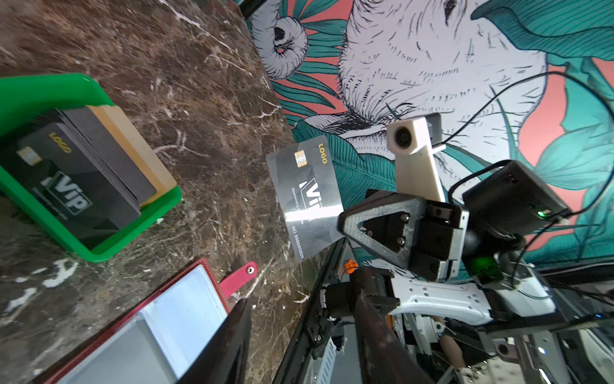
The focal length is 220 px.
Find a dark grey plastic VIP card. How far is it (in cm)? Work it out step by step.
Location: (301, 170)
Edge pixels: (294, 144), (325, 247)
Span in the image = sqrt((325 - 294)^2 + (247 - 144)^2) = 108 px
Physical span: about 8.4 cm
Depth = focal length * physical span / span in the image = 220 * 8.4 / 108 = 17.1 cm
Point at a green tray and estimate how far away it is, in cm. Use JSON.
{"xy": [65, 92], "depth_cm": 17.9}
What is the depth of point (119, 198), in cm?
17.7
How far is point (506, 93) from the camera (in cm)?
51.6
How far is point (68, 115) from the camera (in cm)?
16.7
